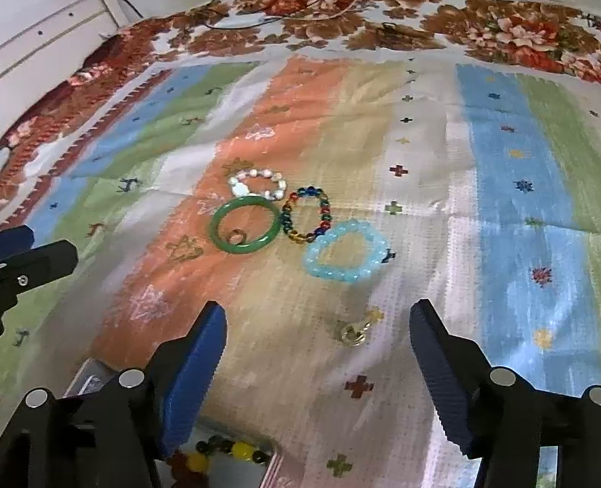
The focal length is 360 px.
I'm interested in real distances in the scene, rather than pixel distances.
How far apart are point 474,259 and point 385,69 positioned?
41.1 cm

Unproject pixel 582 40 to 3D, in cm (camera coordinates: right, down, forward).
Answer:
(66.2, -47.4, 52.8)

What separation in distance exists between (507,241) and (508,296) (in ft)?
0.192

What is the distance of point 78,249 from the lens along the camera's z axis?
0.358 m

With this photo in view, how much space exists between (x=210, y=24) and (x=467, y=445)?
3.517ft

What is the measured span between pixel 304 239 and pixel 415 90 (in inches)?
12.89

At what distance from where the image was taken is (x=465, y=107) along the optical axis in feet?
1.426

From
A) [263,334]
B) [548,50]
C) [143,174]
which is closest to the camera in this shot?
[263,334]

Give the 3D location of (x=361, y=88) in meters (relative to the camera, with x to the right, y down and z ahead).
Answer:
(0.092, -0.239, 0.504)

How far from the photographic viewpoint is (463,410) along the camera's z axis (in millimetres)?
70

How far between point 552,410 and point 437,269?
0.729 feet

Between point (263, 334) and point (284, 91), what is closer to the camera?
point (263, 334)

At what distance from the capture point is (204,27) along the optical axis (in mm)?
841

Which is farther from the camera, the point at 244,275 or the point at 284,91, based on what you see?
the point at 284,91

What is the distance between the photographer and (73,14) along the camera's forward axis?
0.824 metres

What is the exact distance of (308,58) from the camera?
60.8cm

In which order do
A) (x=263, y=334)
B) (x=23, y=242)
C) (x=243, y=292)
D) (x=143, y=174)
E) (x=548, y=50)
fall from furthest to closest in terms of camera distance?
(x=548, y=50), (x=143, y=174), (x=243, y=292), (x=263, y=334), (x=23, y=242)

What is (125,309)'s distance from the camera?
0.953 feet

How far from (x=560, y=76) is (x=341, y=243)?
1.944 ft

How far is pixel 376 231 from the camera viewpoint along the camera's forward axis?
1.022ft

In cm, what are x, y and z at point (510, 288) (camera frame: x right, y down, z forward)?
(17.0, 3.8, 25.1)

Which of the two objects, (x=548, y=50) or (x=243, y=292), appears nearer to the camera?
(x=243, y=292)

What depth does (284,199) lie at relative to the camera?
364 mm
